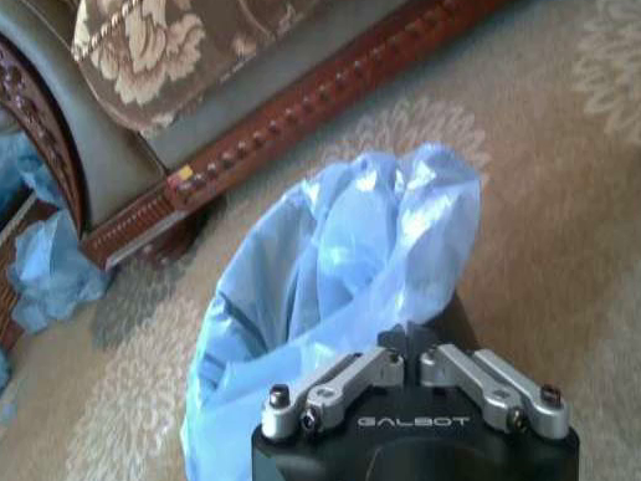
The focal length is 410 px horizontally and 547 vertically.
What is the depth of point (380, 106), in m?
0.94
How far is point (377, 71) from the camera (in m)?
0.81
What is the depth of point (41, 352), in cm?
107.3
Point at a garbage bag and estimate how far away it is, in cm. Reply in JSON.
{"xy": [50, 274], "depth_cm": 99.5}
